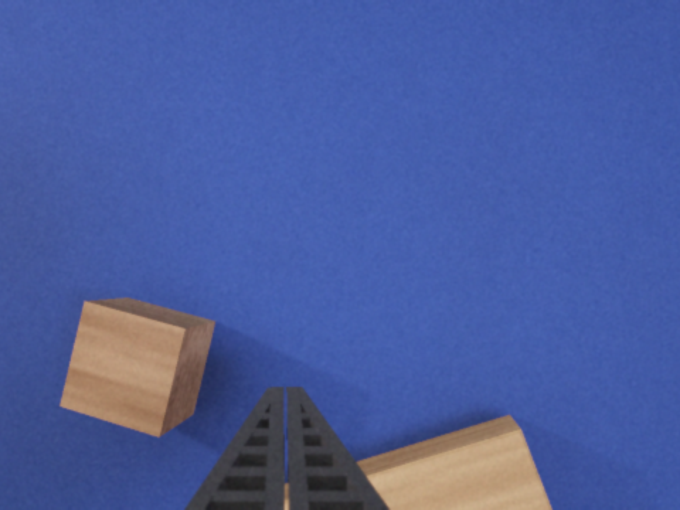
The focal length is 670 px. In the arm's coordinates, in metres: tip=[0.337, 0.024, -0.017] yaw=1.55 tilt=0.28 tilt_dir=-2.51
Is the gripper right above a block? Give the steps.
Block: pixel (136, 364)
Spot straight below the gripper: (316, 365)
Gap right in the image ~ -0.048 m
Gap up in the image ~ 0.003 m
Image right, in the arm's axes = (cos(yaw), sin(yaw)) = (cos(1.55), sin(1.55)) = (0.021, 1.000)
Image up, in the arm's axes = (-sin(yaw), cos(yaw)) = (-1.000, 0.021)
Move = gap right * image right + gap up * image up = -0.048 * (0.021, 1.000) + 0.003 * (-1.000, 0.021) = (-0.004, -0.048) m
New position = tip + move = (0.337, 0.024) + (-0.004, -0.048) = (0.333, -0.024) m
Length of the move = sqrt((-0.004)**2 + (-0.048)**2) = 0.048 m
Lined up (within 0.02 m)? 0.048 >= 0.02, so no
